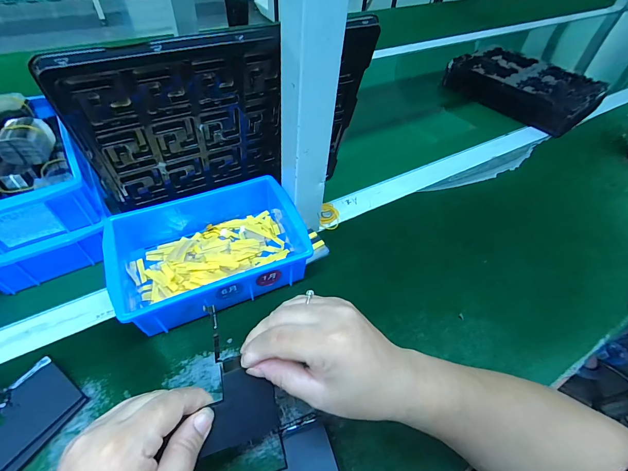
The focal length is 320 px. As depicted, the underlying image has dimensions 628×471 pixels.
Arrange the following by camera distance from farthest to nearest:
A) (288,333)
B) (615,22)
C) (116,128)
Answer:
(615,22)
(116,128)
(288,333)

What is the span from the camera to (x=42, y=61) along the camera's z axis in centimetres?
21.9

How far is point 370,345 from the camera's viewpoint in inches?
8.14

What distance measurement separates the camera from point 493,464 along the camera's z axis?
0.810 ft

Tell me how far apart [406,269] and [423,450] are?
0.197 m

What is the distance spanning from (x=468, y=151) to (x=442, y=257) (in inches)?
11.06

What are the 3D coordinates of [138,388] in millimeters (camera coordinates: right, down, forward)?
(-169, 148, 309)

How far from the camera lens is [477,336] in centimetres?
36.7

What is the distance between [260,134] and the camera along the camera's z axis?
379mm

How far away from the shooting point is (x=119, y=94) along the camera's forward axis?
0.863 ft

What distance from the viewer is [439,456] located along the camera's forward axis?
0.288 meters

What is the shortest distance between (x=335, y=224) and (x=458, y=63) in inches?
22.62

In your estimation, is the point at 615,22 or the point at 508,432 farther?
the point at 615,22

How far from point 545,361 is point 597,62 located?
1897 millimetres

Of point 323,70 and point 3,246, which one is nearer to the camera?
point 323,70

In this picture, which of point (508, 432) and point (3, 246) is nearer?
point (508, 432)

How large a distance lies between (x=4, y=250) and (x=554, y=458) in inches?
20.30

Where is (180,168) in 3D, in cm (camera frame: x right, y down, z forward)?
(-14.9, -7.5, 35.9)

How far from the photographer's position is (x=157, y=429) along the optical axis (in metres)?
0.181

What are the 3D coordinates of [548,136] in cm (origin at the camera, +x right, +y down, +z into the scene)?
(48.0, -20.4, 65.7)

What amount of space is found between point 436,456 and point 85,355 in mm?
349

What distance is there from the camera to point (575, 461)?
234 mm

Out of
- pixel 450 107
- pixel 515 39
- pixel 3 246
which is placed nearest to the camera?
pixel 3 246
